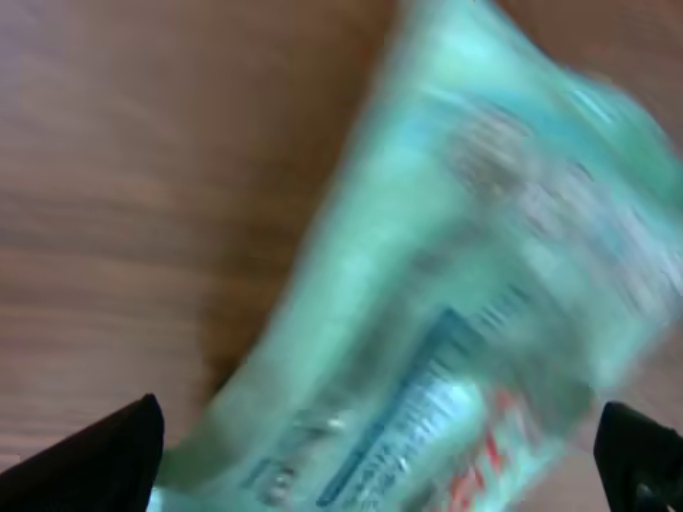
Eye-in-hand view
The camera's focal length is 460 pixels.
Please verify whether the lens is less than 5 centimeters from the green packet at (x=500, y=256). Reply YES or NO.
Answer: NO
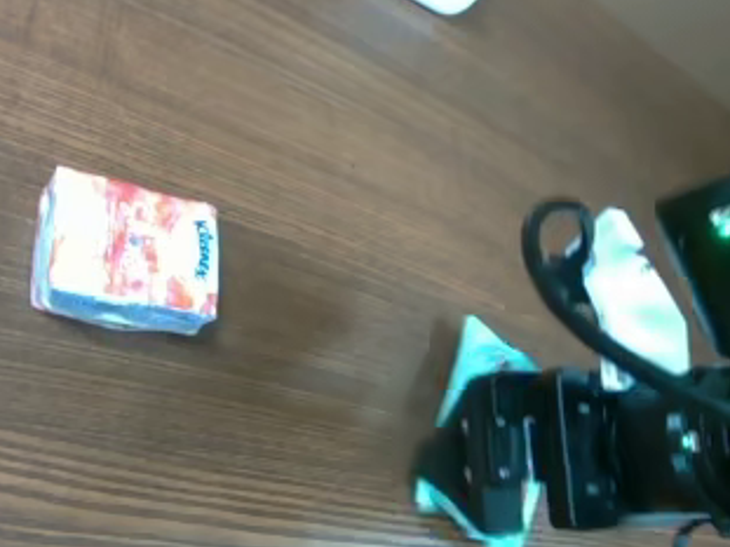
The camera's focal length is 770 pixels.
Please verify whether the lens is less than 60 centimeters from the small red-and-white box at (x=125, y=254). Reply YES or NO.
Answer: YES
